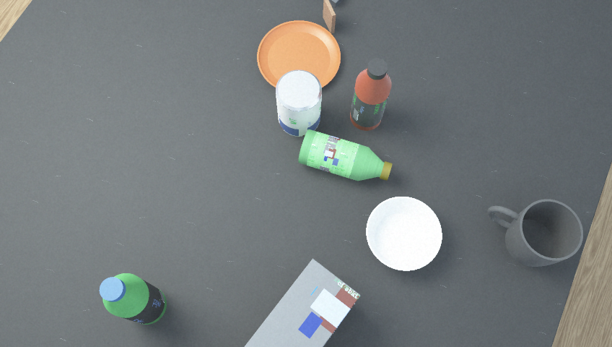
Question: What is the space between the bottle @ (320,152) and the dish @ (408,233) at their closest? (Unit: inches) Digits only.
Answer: 1.4

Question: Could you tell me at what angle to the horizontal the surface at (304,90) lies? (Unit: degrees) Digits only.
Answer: 0

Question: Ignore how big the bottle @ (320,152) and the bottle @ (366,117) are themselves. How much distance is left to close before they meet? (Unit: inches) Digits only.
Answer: 1.7

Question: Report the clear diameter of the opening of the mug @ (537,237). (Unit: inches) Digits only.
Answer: 3.4

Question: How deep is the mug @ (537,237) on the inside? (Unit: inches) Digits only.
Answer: 3.3

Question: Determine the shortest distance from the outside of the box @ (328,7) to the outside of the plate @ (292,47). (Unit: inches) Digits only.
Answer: 0.2

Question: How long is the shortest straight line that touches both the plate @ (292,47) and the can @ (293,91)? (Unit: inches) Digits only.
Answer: 0.2

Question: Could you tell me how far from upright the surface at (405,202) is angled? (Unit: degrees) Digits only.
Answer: 22

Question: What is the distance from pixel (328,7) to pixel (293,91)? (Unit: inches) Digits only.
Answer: 8.3

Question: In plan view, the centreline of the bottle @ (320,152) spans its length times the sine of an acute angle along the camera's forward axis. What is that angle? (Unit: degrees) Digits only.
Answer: 18

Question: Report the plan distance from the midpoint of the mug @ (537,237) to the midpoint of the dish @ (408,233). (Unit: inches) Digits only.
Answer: 8.4

